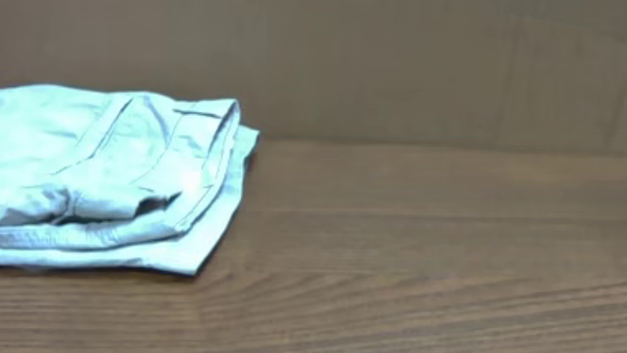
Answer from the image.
I'm wondering how far point (253, 340) is from point (395, 112). Measure in mm. A rough figure will do. 355 mm
Does point (596, 340) lie beyond 800 mm of the camera? (yes/no) no
How far back from the lens is point (352, 48)? Measure in mm. A rough figure will do. 586 mm
How far does point (32, 193) sit from point (439, 345)? Measure in mm. A rough figure will do. 309 mm
